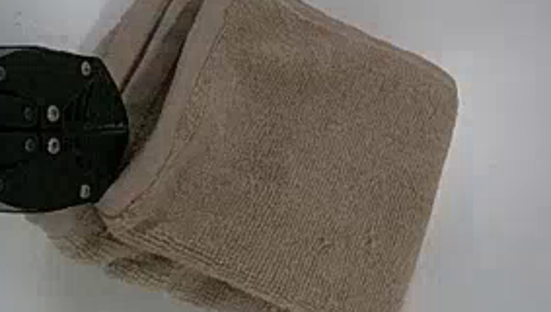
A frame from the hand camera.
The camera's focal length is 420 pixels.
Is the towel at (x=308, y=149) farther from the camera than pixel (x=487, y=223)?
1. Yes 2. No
2
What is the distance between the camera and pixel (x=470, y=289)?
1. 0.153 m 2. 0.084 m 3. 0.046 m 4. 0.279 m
4
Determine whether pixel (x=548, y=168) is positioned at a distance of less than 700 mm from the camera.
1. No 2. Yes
2
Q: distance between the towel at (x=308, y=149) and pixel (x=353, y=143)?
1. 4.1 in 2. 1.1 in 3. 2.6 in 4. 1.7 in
2
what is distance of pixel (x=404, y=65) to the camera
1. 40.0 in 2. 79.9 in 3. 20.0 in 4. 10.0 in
4
